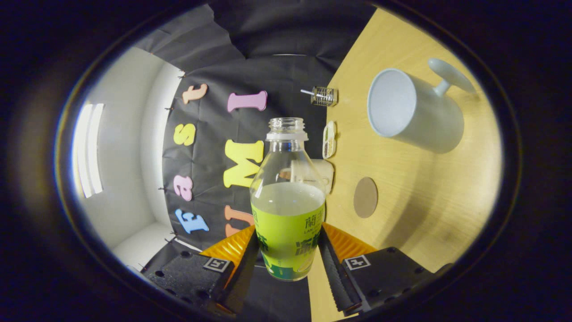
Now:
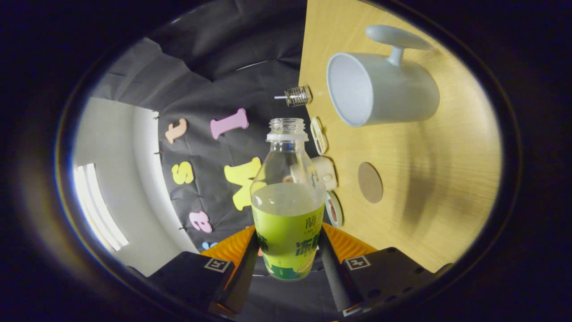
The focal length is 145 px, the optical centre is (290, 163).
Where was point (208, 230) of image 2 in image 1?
[187, 198]
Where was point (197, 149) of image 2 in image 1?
[208, 115]
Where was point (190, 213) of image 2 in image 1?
[176, 176]
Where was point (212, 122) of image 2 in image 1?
[232, 96]
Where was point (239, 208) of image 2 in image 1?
[227, 185]
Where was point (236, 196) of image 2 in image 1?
[228, 172]
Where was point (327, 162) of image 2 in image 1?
[329, 167]
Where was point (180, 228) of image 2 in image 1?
[160, 188]
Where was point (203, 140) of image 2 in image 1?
[216, 109]
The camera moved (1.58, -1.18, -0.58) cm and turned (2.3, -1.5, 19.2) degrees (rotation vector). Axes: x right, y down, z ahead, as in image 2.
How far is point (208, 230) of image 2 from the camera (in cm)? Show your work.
In image 1: (187, 198)
Lens distortion: too large to triangulate
Depth ≈ 90.7 cm
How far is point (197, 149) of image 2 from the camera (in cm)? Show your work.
In image 1: (208, 115)
Lens distortion: too large to triangulate
Depth ≈ 85.2 cm
